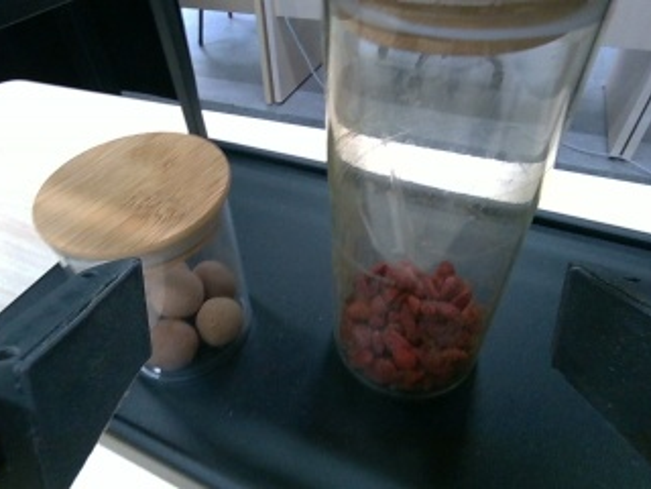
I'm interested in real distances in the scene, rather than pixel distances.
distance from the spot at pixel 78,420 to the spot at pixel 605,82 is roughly 2108 millimetres
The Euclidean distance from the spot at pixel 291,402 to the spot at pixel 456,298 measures 87 millimetres.
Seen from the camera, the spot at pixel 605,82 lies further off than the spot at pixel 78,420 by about 1675 millimetres.
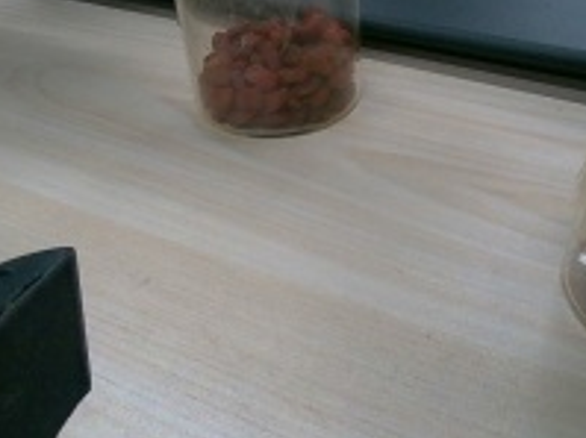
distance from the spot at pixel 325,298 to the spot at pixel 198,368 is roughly 39 millimetres
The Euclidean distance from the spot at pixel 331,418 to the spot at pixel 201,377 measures 34 millimetres.
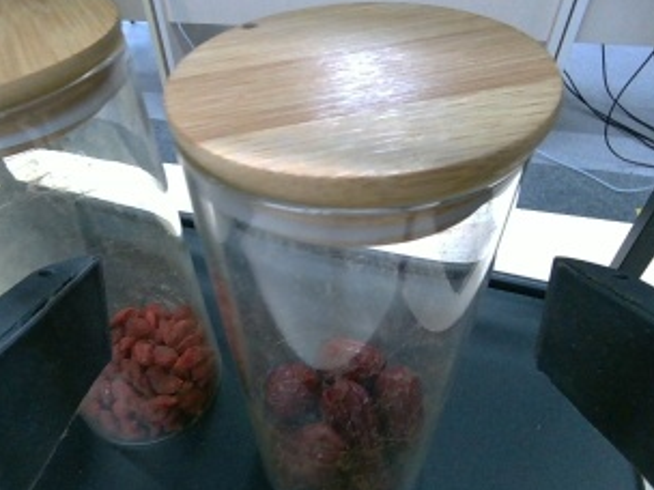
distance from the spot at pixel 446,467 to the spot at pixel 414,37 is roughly 163 millimetres
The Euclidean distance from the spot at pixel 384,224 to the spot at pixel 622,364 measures 45 millimetres.
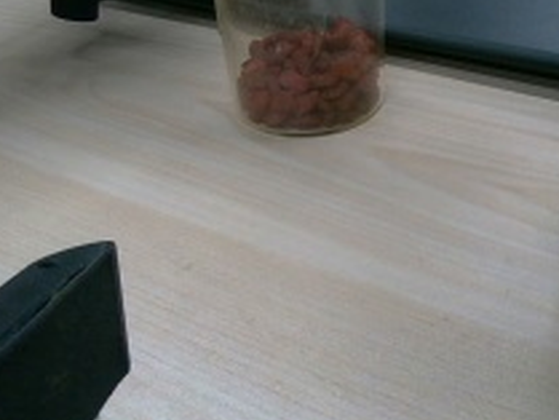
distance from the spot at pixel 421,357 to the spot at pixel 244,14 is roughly 138 millimetres
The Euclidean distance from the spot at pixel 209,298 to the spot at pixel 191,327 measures 11 millimetres.
